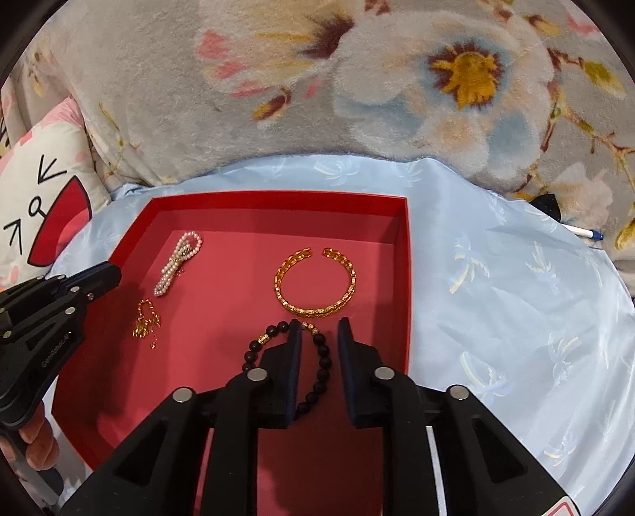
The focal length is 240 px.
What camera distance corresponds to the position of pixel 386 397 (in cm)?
6.9

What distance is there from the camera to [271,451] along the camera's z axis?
116mm

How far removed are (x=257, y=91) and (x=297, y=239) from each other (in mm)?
165

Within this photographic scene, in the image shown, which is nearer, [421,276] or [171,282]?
[421,276]

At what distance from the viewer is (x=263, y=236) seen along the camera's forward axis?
0.213m

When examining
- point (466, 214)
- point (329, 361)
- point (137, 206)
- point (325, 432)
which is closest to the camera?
point (325, 432)

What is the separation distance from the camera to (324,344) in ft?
0.500

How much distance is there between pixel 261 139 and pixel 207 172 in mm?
113

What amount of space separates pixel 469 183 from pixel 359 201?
144 millimetres

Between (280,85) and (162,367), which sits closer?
(162,367)

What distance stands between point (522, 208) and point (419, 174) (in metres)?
0.134

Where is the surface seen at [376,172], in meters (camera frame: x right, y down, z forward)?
(0.061, -0.099, 0.242)

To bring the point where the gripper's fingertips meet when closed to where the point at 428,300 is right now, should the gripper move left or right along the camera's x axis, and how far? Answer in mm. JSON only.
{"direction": "right", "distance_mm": 76}

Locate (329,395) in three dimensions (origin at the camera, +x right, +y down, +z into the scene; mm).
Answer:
(6, 78, 134)

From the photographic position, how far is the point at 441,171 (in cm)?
21.5

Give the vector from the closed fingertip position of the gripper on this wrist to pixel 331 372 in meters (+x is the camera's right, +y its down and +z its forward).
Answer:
(0.007, 0.029, 0.013)

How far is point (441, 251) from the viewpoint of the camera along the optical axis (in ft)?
0.573

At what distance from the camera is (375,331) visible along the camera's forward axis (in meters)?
0.154

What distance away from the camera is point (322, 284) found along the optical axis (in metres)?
0.179

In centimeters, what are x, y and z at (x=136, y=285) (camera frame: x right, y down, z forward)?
(-18.1, 1.9, 19.4)

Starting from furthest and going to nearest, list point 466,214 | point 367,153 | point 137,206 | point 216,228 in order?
point 137,206
point 367,153
point 216,228
point 466,214

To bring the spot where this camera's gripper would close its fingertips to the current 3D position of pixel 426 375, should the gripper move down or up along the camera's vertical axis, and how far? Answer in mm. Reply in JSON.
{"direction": "down", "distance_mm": 34}

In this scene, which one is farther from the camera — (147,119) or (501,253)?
(147,119)

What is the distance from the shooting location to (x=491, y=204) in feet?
0.676

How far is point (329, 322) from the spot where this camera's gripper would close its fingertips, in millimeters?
33

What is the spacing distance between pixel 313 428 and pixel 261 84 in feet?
0.964

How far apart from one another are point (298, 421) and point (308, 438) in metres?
0.012
